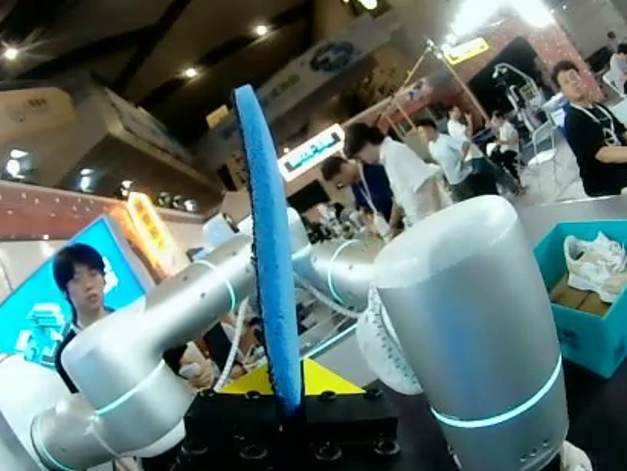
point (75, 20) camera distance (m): 2.5
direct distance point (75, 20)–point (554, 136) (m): 6.1
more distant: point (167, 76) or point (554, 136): point (167, 76)
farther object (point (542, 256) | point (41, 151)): point (41, 151)
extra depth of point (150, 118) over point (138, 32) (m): 1.7
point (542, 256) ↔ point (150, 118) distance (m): 6.3
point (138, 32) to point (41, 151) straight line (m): 2.3
